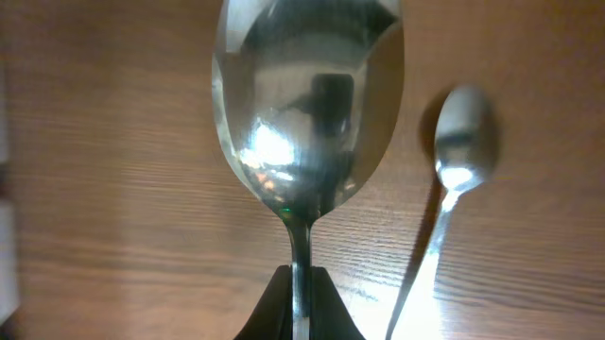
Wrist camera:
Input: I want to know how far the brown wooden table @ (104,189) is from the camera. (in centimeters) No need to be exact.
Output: The camera is 20 cm from the brown wooden table @ (104,189).
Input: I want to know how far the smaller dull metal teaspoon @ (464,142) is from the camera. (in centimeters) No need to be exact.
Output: The camera is 19 cm from the smaller dull metal teaspoon @ (464,142).
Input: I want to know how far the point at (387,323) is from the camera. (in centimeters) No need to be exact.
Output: The camera is 22 cm from the point at (387,323).
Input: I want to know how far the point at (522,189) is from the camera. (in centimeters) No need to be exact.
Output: The camera is 21 cm from the point at (522,189).
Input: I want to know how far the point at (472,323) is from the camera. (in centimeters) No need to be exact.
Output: The camera is 22 cm from the point at (472,323).
